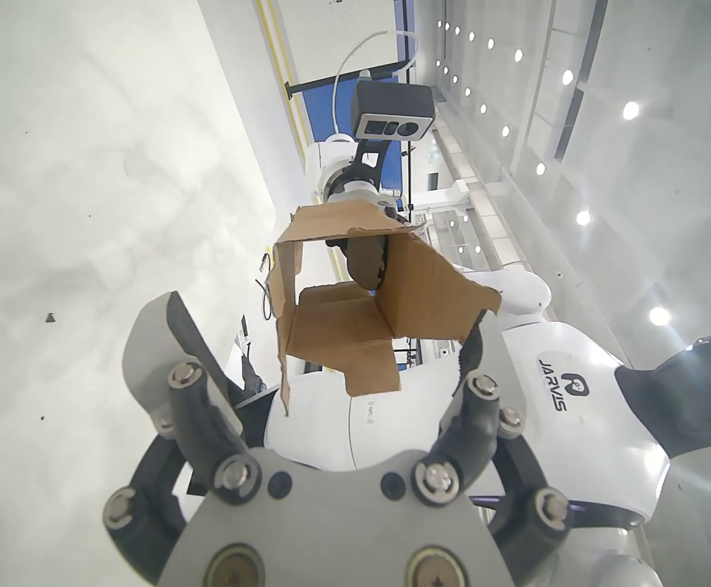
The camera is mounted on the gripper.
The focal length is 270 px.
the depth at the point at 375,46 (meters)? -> 2.189 m
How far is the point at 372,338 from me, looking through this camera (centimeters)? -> 18.9 cm
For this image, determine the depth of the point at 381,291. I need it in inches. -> 8.7 in
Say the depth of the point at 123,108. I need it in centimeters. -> 27.8 cm
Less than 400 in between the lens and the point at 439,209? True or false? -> true
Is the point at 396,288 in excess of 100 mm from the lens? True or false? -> true
